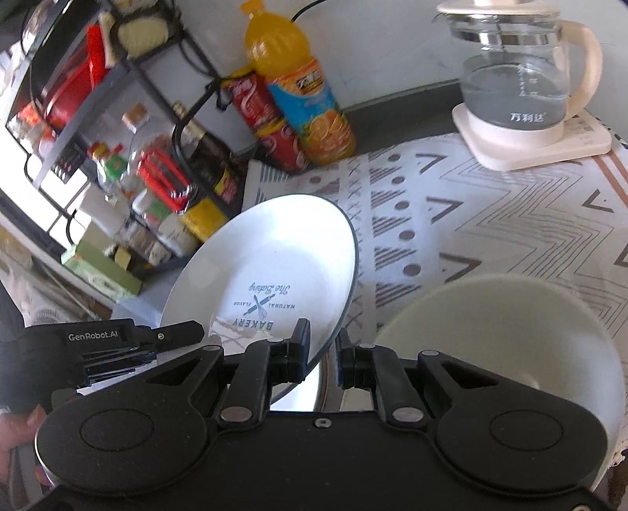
### How far from the camera would you say pixel x=72, y=297 is in millimeters? Just the number.
1014

### What is the distance between pixel x=393, y=116 and pixel x=72, y=297, measured point to point in millimeters? Just the number.
1501

### What's the distance to pixel x=393, y=116 from the camera position in millimeters? Just the number.
417

### What is the depth value of pixel x=506, y=238 in millimeters? Just the number.
249

### Can you tell how much farther the camera is from pixel x=276, y=179 than from pixel x=225, y=342 in millimeters? Just the number.
250

### Estimate how far pixel x=452, y=175 lies from pixel x=225, y=342 in the physical scene. Use millimeters. Just the number.
305

### Please tell me whether pixel x=452, y=175 or pixel x=190, y=308 is farther from the camera.
pixel x=452, y=175

